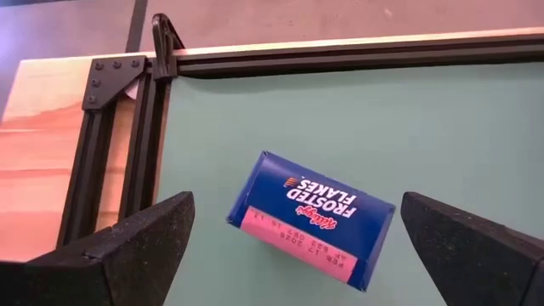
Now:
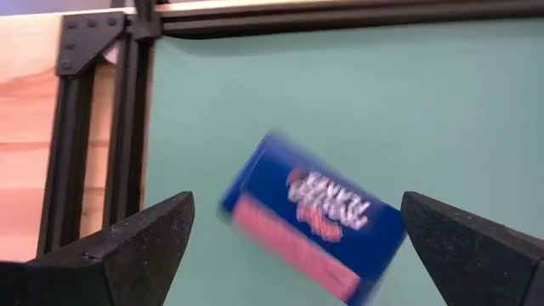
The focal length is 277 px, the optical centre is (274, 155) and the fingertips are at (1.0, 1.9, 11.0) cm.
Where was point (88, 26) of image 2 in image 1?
[114, 68]
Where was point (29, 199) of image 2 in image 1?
[48, 222]
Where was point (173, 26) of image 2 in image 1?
[188, 68]
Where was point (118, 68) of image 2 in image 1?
[137, 103]
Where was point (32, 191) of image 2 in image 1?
[52, 215]
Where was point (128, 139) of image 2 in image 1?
[143, 166]
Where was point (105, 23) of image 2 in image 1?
[129, 65]
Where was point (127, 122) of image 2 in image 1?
[143, 150]
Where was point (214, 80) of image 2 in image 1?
[223, 114]
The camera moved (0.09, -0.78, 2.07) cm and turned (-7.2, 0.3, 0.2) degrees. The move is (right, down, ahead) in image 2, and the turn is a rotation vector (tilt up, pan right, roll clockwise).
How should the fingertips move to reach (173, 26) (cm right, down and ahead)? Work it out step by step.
In image 1: (188, 68)
Lens distortion: small
Corrected for the turn = (188, 68) rotated by (7.2, -0.3, -0.2) degrees = (182, 28)
Parallax in x = 182 - 173 = 9 px, too small to triangulate
Depth ~ 24.8 cm
Right of the camera ~ -9.1 cm
Down from the camera ~ -11.7 cm
Offset = (right, down, depth) - fingertips = (-9.1, -11.7, 24.8) - (1.0, 1.9, 11.0) = (-10.1, -13.6, 13.8) cm
Would closing now pinch that exact spot? no
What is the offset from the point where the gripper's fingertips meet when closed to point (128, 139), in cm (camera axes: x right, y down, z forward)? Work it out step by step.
In image 1: (143, 166)
Lens distortion: small
Corrected for the turn = (143, 166) rotated by (7.2, -0.3, -0.2) degrees = (141, 132)
Parallax in x = 141 - 128 = 13 px
Pixels from centre = 141 - 274 = -133 px
Depth = (focal length * move right - pixels from centre * move ahead) / parallax = (277 * 0.09 - (-133) * 2.07) / 13 = (24.93 - (-275.31)) / 13 = 300.24 / 13 = 23.1 cm
Right of the camera = (x - centre x) * depth / focal length = (128 - 274) * 23.1 / 277 = -12.2 cm
Down from the camera = (y - centre y) * depth / focal length = (139 - 155) * 23.1 / 277 = -1.3 cm
Offset = (right, down, depth) - fingertips = (-12.2, -1.3, 23.1) - (1.0, 1.9, 11.0) = (-13.2, -3.2, 12.1) cm
Would closing now pinch that exact spot? no
